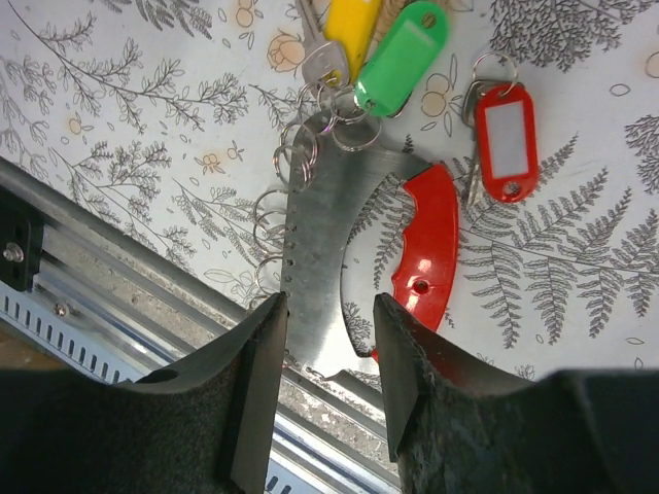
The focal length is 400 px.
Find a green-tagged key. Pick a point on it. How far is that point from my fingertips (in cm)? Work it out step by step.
Where the fingertips would meet: pixel (331, 302), depth: about 14.9 cm
Green-tagged key: pixel (415, 40), depth: about 16.3 cm
Ahead = object depth - fingertip depth = 16.3 - 14.9 = 1.4 cm
Right of the fingertips: about 3.4 cm
Down from the fingertips: about -10.5 cm
Straight-line distance = sqrt(ahead^2 + right^2 + down^2) = sqrt(1.4^2 + 3.4^2 + (-10.5)^2) = 11.1 cm
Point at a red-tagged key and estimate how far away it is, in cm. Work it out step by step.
Pixel: (505, 112)
Opposite edges: (500, 85), (514, 201)
Span in the image = sqrt((514 - 500)^2 + (201 - 85)^2) = 117 px
Physical span: about 4.8 cm
Distance = focal length * physical span / span in the image = 400 * 4.8 / 117 = 16.4 cm
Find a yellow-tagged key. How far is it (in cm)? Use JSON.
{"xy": [351, 18], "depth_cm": 16.3}
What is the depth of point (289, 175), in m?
0.202
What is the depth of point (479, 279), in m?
0.194
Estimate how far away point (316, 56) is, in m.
0.179
